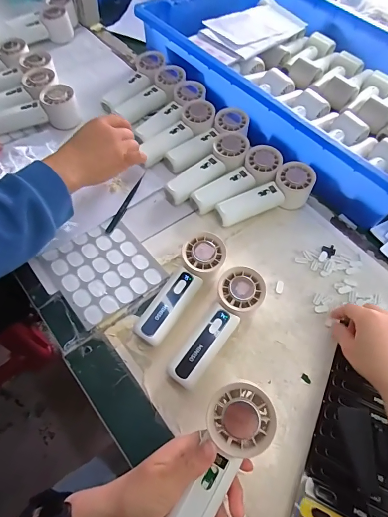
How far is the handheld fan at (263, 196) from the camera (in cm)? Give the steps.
Edges: (222, 226), (314, 171)
True size across the line of sight ≈ 16.0 cm
Size in pixels = √((314 − 222)² + (226 − 171)²) = 107 px
Focal length ≈ 340 px
Depth = focal length × true size ÷ size in pixels = 340 × 16.0 ÷ 107 = 50.8 cm
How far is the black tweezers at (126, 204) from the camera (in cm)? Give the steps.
Edges: (143, 175), (105, 232)
True size across the line of sight ≈ 10.5 cm
Size in pixels = √((143 − 105)² + (232 − 175)²) = 69 px
Depth = focal length × true size ÷ size in pixels = 340 × 10.5 ÷ 69 = 51.7 cm
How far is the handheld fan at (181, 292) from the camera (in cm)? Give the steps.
Edges: (217, 236), (138, 336)
True size across the line of sight ≈ 15.7 cm
Size in pixels = √((217 − 138)² + (336 − 236)²) = 127 px
Depth = focal length × true size ÷ size in pixels = 340 × 15.7 ÷ 127 = 42.0 cm
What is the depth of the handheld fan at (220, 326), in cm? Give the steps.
Edges: (256, 271), (170, 377)
True size across the line of sight ≈ 15.9 cm
Size in pixels = √((256 − 170)² + (377 − 271)²) = 136 px
Depth = focal length × true size ÷ size in pixels = 340 × 15.9 ÷ 136 = 39.8 cm
